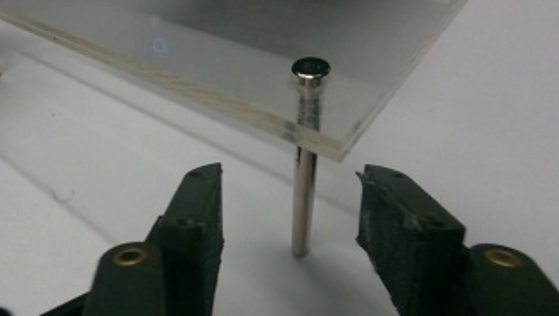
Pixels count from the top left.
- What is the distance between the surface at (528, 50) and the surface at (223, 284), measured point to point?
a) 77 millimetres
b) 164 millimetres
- b
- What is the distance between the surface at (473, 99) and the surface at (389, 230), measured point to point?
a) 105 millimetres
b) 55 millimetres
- a
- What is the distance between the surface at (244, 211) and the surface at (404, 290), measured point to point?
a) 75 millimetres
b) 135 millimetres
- a
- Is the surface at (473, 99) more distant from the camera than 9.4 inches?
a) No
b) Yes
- a
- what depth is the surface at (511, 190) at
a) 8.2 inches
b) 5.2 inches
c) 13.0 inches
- b
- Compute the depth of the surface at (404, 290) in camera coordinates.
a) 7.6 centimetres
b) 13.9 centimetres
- a
